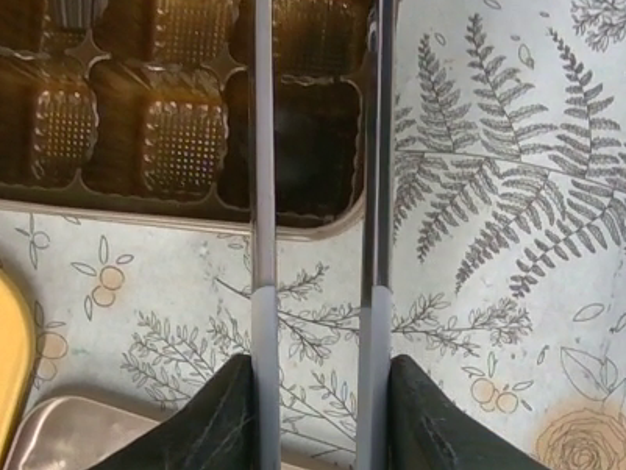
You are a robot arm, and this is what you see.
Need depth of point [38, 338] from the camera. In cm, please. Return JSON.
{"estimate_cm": 26.6}
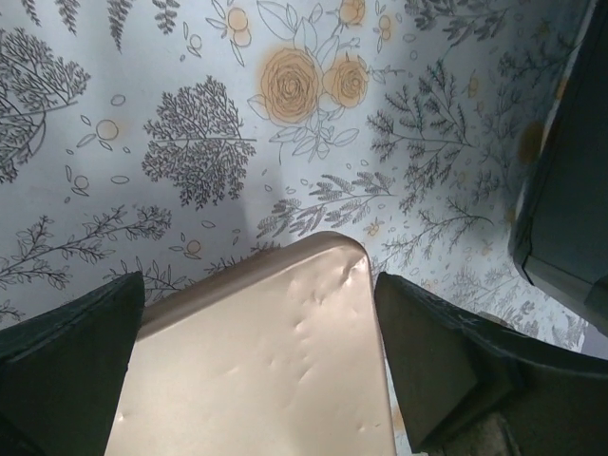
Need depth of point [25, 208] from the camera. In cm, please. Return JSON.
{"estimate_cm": 16.1}
